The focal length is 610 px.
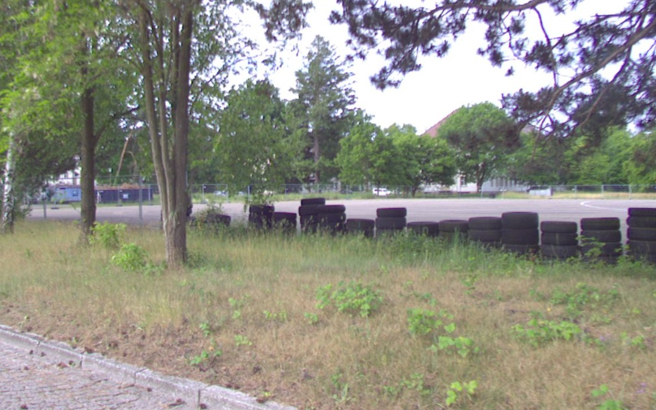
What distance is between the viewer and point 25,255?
10.9 metres

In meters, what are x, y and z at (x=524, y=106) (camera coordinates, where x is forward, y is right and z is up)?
(9.33, 2.83, 1.41)

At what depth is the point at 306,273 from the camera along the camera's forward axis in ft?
29.3

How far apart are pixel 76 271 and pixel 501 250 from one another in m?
6.71

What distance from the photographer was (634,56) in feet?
26.8

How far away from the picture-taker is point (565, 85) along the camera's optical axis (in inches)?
340

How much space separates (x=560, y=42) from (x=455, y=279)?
3.66 metres

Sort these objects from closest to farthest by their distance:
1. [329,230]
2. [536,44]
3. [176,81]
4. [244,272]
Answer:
[244,272] → [536,44] → [176,81] → [329,230]

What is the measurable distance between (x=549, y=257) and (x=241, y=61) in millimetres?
5537

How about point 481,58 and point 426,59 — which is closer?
point 481,58

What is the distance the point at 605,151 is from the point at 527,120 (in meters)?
1.15

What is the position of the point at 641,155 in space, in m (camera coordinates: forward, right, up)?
(8.77, 4.17, 0.66)

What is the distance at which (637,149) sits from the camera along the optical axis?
29.1 ft

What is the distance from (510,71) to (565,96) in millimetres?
1051

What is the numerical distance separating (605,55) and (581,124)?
1024mm

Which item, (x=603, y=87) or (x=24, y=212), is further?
(x=24, y=212)

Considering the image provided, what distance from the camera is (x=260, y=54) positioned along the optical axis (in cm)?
1009

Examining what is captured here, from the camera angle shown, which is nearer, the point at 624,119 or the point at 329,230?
the point at 624,119

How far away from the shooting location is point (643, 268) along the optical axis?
887 cm

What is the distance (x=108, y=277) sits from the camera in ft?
27.5

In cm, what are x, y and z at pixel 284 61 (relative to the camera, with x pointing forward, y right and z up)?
(933, -68, 213)

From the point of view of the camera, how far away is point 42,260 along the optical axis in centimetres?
962

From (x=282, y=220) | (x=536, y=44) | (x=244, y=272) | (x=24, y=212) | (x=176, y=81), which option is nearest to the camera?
(x=244, y=272)
